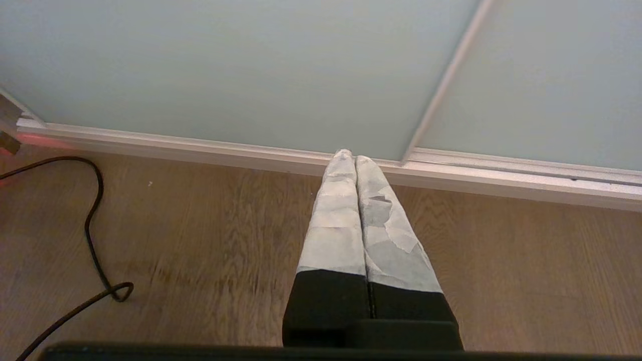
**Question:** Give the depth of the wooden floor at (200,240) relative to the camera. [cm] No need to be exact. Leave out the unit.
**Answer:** 74

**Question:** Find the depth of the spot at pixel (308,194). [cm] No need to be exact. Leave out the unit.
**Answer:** 80

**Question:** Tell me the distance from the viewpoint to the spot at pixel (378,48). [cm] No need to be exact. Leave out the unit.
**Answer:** 46

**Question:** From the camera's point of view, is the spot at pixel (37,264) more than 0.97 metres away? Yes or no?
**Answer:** No.

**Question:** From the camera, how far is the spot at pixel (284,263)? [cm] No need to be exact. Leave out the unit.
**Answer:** 73

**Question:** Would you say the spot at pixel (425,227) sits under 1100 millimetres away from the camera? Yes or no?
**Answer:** Yes.

